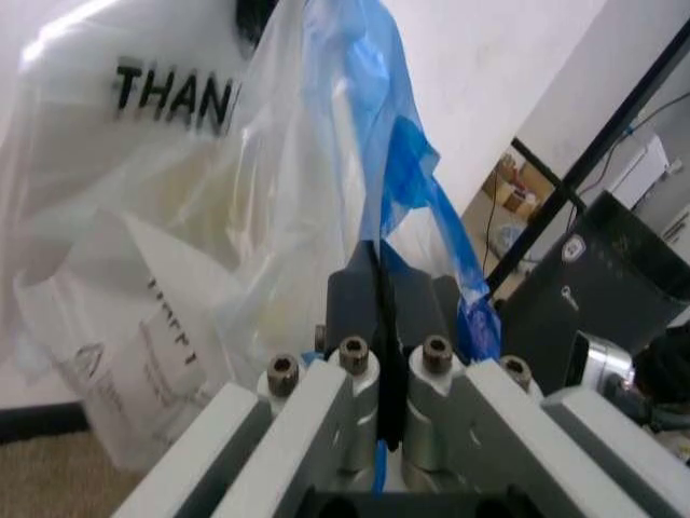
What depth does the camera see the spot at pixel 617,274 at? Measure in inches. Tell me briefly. Looks like 24.6 inches.
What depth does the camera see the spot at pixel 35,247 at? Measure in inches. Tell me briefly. Looks like 11.5 inches.
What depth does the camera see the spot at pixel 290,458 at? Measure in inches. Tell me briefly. Looks like 2.4 inches.
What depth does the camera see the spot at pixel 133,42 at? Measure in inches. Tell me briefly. Looks like 9.8 inches.
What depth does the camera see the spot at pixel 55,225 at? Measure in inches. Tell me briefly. Looks like 11.6 inches.
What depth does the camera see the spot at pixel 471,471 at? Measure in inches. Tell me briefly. Looks like 3.0 inches.
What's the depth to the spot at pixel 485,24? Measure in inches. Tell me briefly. The spot at pixel 485,24 sits about 18.5 inches away.
